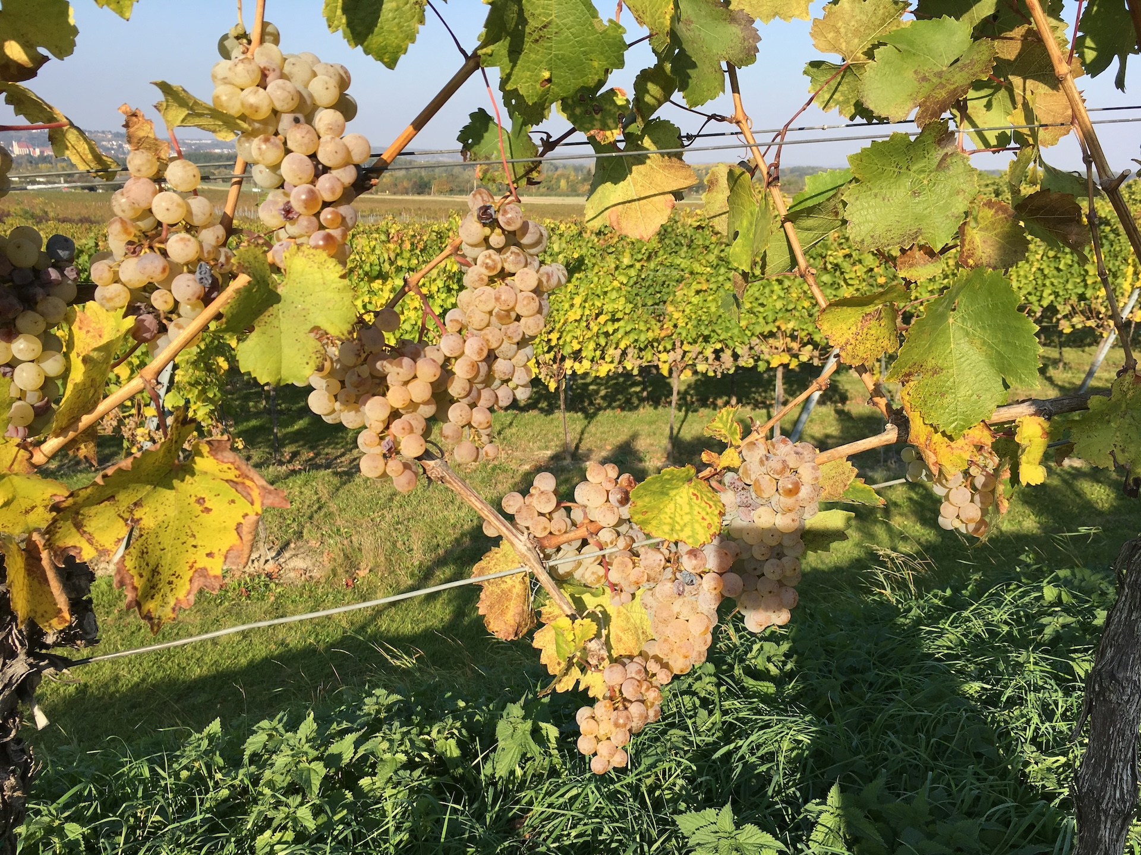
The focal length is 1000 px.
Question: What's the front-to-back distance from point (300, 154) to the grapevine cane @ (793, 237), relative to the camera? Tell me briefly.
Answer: 0.241 meters farther.

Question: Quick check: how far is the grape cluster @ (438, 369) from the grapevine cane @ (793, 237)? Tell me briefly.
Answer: Best guess: 0.306 meters.

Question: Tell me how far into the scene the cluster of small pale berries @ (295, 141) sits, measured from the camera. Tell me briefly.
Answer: About 0.471 meters.

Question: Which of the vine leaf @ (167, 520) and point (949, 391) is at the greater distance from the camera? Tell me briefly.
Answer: Probably point (949, 391).

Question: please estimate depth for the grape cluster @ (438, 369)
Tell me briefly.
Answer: 0.548 meters, roughly.

